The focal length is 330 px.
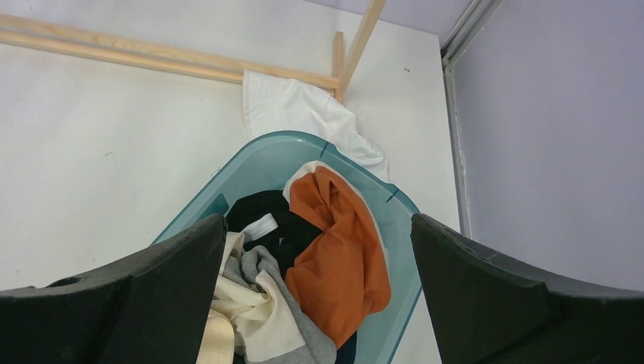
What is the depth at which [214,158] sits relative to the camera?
453mm

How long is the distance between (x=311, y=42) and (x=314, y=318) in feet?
1.560

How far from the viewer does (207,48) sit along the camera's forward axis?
20.84 inches

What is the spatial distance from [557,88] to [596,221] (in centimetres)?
18.4

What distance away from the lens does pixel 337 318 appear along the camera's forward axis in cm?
30.1

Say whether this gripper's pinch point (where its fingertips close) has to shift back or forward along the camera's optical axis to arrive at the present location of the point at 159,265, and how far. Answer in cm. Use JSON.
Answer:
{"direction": "back", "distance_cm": 6.1}

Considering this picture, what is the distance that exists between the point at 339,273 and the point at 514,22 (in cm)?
50.5

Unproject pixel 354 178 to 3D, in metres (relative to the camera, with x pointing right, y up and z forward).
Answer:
(0.041, 0.006, 0.394)

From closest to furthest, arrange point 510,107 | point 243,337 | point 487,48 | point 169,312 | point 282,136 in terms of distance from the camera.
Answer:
1. point 169,312
2. point 243,337
3. point 282,136
4. point 510,107
5. point 487,48

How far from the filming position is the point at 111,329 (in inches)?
2.70

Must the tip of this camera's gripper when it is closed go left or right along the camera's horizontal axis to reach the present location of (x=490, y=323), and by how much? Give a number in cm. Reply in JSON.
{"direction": "right", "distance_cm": 4.4}

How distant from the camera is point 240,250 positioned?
0.325 meters

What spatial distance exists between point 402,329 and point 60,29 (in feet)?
1.852

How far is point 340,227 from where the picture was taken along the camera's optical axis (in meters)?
0.325

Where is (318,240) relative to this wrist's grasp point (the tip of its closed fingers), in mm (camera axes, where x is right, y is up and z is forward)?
(0, -43, 191)

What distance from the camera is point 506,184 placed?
49.0cm

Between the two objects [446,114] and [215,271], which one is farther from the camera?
[446,114]

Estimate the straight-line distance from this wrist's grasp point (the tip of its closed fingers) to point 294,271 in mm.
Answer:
176

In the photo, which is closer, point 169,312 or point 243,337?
point 169,312

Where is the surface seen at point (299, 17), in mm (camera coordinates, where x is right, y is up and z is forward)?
(-39, 308, 607)

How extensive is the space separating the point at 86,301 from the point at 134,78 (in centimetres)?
50.5

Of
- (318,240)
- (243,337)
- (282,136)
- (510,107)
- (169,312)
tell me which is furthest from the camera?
(510,107)

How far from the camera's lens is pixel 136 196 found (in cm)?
40.8

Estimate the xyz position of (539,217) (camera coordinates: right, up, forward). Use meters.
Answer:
(0.285, -0.044, 0.423)

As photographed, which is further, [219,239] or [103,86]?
[103,86]

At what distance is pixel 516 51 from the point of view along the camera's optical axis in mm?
511

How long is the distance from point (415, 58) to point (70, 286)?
0.663m
